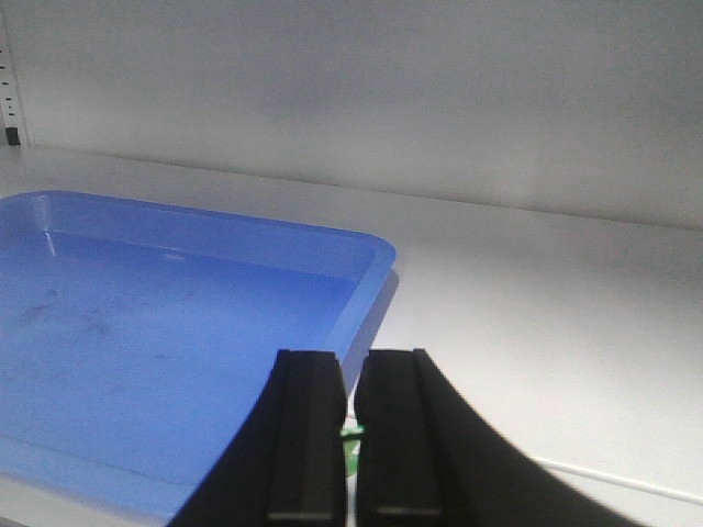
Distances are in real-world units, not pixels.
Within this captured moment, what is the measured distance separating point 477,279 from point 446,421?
330 mm

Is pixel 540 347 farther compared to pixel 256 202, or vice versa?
pixel 256 202

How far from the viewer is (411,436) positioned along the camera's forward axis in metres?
0.093

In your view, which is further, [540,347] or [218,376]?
[540,347]

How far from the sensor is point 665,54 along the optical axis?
0.480 metres

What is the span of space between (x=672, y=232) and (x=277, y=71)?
1.402 ft

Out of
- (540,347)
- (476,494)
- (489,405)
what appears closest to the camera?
(476,494)

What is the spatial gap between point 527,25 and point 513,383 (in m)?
0.353

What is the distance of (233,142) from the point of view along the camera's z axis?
0.640 m

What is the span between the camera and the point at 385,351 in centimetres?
12.3

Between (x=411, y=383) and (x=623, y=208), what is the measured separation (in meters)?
0.505

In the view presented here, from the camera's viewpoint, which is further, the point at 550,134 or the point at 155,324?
the point at 550,134

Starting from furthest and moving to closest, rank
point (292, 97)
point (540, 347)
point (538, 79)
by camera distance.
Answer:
point (292, 97) > point (538, 79) > point (540, 347)

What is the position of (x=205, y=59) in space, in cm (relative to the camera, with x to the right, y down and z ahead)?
(-16.2, -20.9, 61.1)

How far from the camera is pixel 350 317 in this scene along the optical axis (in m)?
0.295

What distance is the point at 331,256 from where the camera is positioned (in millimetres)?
401

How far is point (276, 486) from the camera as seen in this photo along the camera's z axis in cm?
7.6

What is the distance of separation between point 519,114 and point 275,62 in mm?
262

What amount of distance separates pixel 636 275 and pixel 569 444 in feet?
0.713

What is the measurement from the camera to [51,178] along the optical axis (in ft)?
1.999

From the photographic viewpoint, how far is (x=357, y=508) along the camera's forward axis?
7.5 cm

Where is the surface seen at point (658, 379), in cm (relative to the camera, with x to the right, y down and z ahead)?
(17.2, 7.5, 30.6)

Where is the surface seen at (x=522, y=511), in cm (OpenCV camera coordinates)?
(2.1, 3.2, 6.6)
